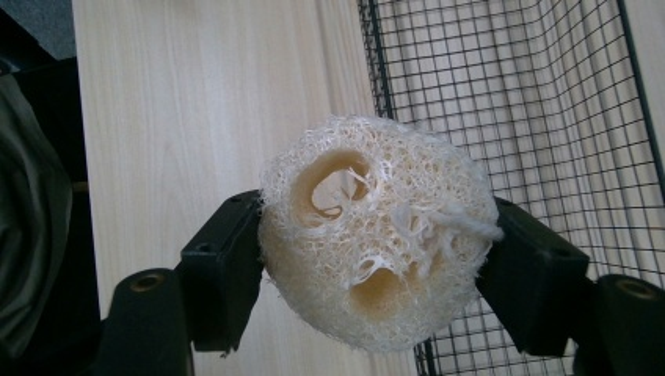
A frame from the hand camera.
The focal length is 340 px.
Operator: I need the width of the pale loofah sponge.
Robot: ~5.8 centimeters
